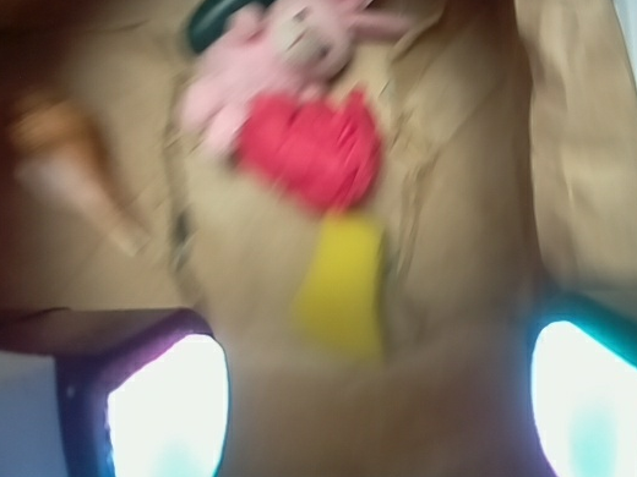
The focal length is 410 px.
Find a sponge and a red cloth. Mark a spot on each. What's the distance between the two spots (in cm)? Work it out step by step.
Sponge: at (343, 281), depth ≈ 16.4 cm
Red cloth: at (314, 149), depth ≈ 14.6 cm
Offset across the image ≈ 5.3 cm
Depth offset = 16.4 − 14.6 = 1.8 cm
Straight-line distance = √(offset across the image² + depth offset²) = √(5.3² + 1.8²) = 5.6 cm
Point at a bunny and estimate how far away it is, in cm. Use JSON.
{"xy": [293, 40], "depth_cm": 15.8}
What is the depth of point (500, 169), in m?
0.190
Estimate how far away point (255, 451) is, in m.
0.191
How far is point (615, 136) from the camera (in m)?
0.085
